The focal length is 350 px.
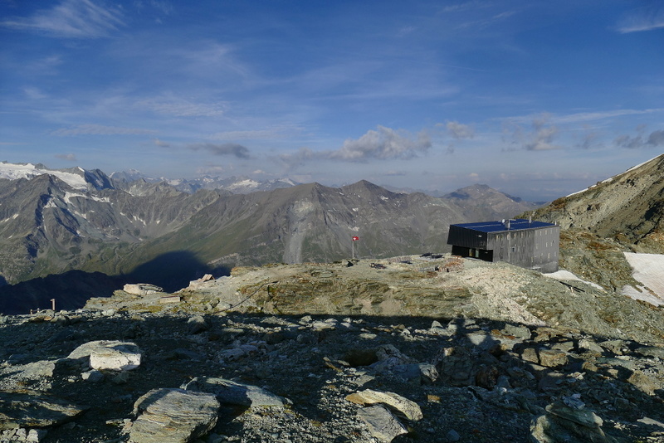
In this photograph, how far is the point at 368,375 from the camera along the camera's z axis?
1226cm

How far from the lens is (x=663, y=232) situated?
59.1 metres

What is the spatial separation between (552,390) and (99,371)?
49.5 feet

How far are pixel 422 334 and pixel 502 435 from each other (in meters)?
13.5

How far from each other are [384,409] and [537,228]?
47029 millimetres

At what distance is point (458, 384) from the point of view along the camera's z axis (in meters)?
12.7

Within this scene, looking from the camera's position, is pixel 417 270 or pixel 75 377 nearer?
pixel 75 377

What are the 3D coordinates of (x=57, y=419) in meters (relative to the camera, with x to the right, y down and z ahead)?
(-5.46, 3.94, 7.01)

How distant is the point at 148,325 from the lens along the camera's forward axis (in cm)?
2067

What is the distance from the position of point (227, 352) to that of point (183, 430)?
9.01 metres

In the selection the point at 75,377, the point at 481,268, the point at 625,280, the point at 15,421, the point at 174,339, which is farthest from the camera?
the point at 625,280

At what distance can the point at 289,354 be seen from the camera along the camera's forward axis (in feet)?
51.0

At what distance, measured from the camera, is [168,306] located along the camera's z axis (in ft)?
103

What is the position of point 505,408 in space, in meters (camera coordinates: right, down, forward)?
(5.00, 5.39, 10.14)

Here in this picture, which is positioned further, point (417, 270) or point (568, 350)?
point (417, 270)

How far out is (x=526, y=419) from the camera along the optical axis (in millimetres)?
9430

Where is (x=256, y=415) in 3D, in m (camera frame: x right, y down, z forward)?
(-1.74, 4.48, 8.14)

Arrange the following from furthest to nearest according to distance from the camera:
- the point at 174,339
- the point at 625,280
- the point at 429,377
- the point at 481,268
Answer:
the point at 625,280, the point at 481,268, the point at 174,339, the point at 429,377

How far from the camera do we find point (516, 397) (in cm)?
1105

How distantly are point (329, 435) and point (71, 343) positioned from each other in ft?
45.6

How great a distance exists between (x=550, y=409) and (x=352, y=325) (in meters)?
16.8

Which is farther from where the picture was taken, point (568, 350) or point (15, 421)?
point (568, 350)

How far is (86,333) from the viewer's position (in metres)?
17.6
